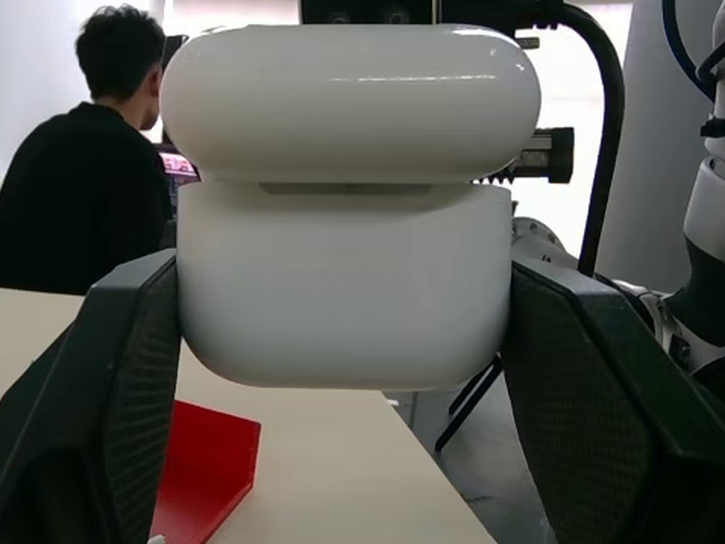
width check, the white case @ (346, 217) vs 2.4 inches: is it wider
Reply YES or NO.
NO
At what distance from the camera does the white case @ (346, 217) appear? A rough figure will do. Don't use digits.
three inches
